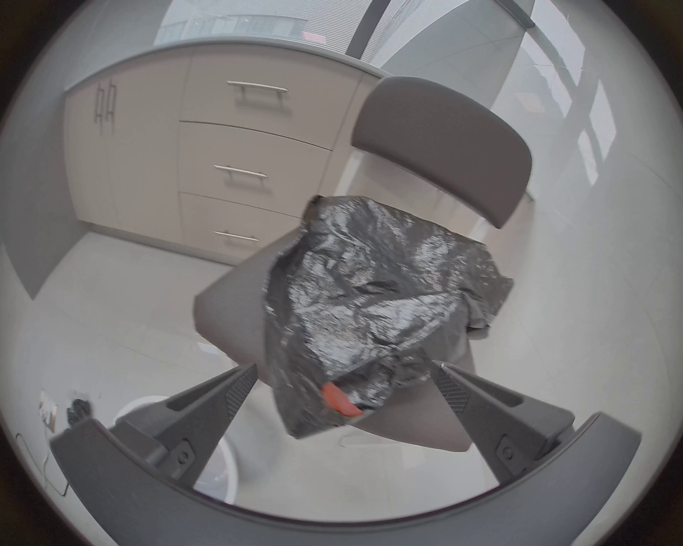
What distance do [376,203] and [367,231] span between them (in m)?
0.083

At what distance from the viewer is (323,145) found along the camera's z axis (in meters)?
0.418

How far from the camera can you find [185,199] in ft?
1.515

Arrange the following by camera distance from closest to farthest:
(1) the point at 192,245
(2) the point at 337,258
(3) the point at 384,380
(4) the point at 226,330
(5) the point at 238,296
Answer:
(3) the point at 384,380, (4) the point at 226,330, (5) the point at 238,296, (2) the point at 337,258, (1) the point at 192,245

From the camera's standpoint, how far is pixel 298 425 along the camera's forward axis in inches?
3.95

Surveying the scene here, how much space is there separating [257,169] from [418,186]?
47.5 centimetres

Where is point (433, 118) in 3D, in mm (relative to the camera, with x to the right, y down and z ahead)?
(176, -295, 264)

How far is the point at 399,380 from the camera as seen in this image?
5.06 inches

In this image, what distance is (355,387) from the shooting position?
4.43 inches

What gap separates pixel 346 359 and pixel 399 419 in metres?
0.089

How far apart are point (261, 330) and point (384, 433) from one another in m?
0.149

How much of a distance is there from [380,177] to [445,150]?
0.733 feet

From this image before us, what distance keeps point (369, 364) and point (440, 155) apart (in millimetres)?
385

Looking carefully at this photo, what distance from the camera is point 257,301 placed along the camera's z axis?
0.580 ft

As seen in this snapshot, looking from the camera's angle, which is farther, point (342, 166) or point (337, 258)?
point (342, 166)

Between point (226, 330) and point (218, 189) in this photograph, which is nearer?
point (226, 330)

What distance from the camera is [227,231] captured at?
565 mm

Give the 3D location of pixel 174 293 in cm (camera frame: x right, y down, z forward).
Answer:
(-63.1, 7.5, 53.9)

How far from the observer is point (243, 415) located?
389 millimetres

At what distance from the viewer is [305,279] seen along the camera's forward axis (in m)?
0.184

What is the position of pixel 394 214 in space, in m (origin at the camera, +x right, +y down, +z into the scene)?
(0.093, -0.104, 0.312)

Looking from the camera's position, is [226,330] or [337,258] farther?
[337,258]

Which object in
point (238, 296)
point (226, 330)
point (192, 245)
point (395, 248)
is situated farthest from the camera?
point (192, 245)
